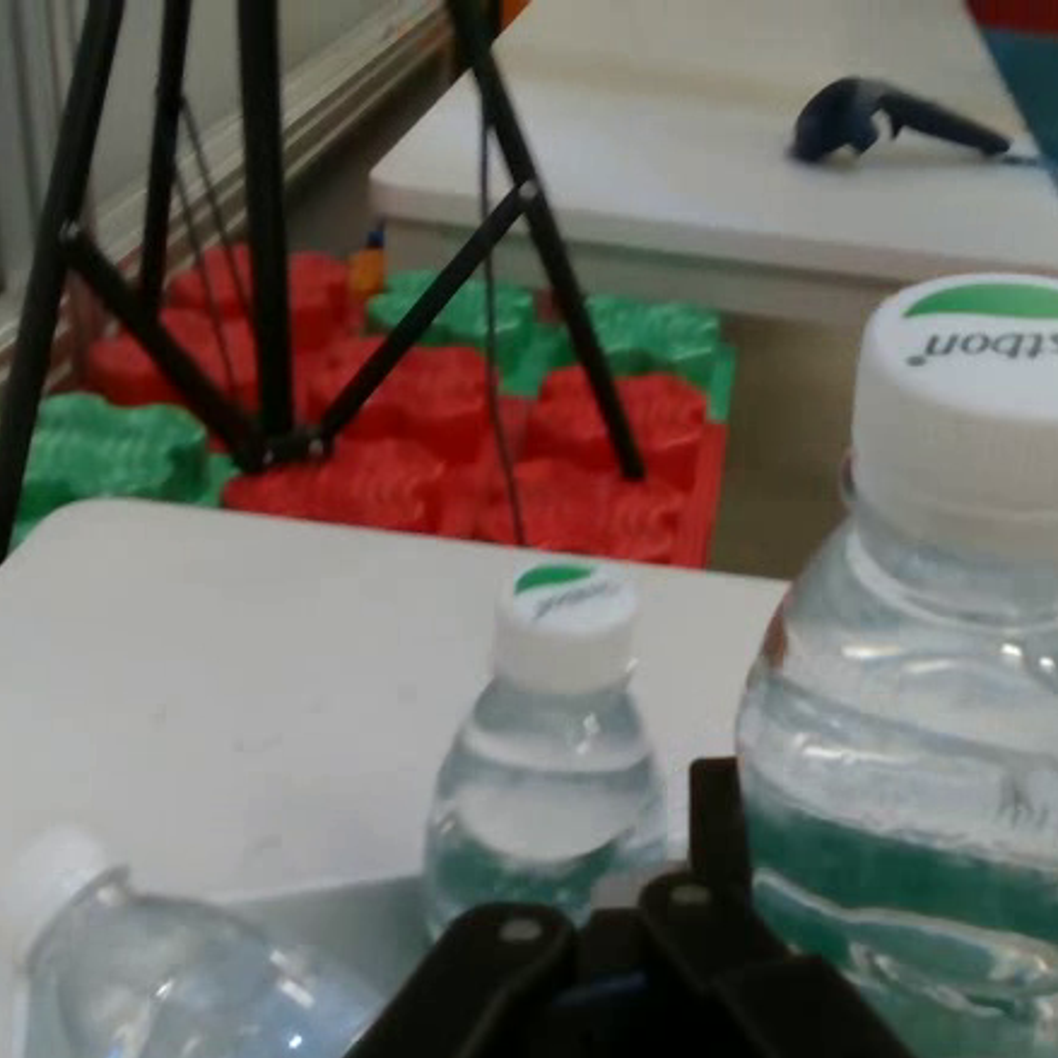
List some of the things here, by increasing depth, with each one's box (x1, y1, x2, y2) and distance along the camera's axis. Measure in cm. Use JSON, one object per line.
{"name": "red plastic block", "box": [224, 441, 446, 533], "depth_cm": 85.9}
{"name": "red plastic block", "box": [87, 308, 258, 407], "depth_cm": 96.1}
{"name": "red plastic block", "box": [301, 337, 489, 463], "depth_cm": 96.4}
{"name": "red plastic block", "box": [525, 366, 706, 489], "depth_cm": 97.6}
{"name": "green plastic block", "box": [366, 272, 537, 374], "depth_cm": 106.6}
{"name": "green plastic block", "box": [588, 294, 721, 388], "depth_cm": 108.0}
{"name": "red plastic block", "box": [169, 246, 354, 352], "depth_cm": 108.8}
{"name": "green plastic block", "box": [504, 325, 735, 422], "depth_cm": 110.3}
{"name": "dark blue handheld scanner", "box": [790, 77, 1010, 164], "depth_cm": 128.9}

